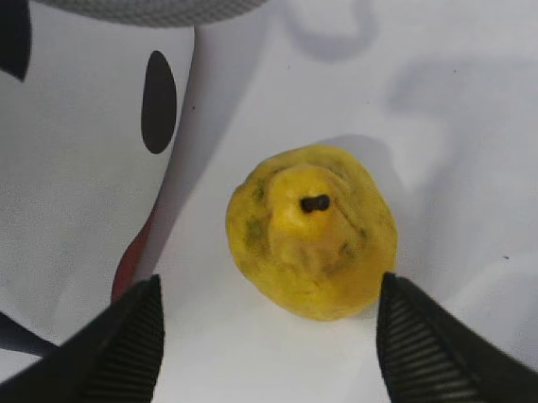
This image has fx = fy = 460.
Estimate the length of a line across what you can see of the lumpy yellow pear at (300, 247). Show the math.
True span ≈ 6.3 cm
Edges: (259, 289), (371, 178)
Apparent span = √((371 − 259)² + (289 − 178)²) = 158 px
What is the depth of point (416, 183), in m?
0.231
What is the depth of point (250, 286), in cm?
22.3
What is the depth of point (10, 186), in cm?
14.9
